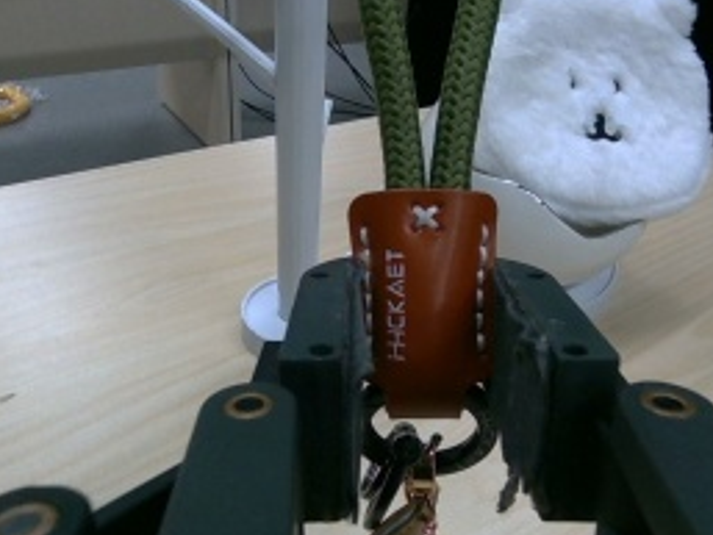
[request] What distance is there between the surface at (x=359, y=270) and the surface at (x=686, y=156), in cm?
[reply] 26.8
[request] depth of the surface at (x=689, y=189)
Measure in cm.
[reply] 30.0
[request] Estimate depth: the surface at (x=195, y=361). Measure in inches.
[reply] 11.8
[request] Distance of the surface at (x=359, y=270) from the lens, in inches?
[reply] 4.1
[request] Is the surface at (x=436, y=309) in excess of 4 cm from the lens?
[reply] yes
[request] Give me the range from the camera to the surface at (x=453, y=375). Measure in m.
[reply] 0.100
